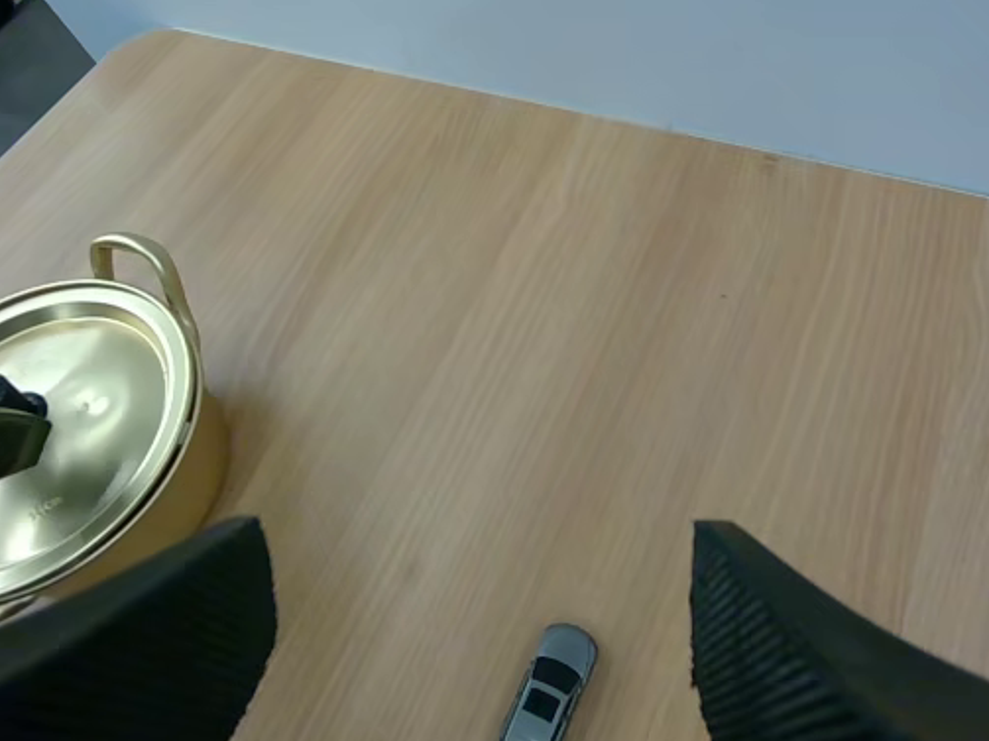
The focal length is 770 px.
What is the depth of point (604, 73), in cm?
49.8
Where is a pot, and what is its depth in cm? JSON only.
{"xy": [122, 482], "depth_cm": 34.2}
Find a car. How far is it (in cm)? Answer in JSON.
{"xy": [555, 679], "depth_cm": 33.0}
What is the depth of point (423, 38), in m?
0.537
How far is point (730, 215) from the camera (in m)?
0.474
